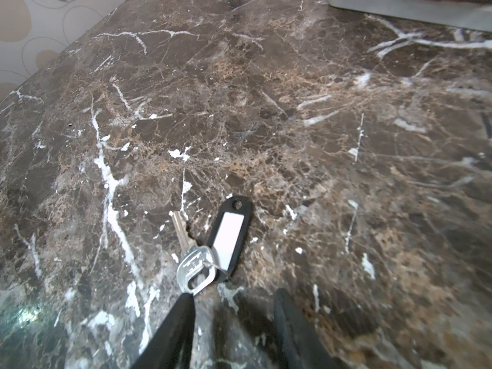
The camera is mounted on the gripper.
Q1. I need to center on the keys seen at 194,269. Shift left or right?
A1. Left.

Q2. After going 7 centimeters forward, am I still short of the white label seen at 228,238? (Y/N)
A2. N.

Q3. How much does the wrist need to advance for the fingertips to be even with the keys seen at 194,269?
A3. 2.3 centimeters.

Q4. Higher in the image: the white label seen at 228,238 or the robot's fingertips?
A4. The white label seen at 228,238.

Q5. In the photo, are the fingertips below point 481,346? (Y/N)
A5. N.

